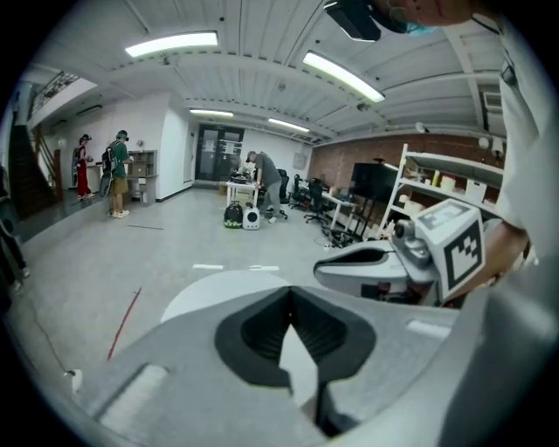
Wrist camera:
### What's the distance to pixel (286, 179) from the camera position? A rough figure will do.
134 in.

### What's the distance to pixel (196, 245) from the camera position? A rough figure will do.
62 in.

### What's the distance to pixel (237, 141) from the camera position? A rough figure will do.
181 in.

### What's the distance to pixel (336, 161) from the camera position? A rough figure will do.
160 in.

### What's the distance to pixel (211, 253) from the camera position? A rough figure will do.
60 in.

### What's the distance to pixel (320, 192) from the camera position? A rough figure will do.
120 in.

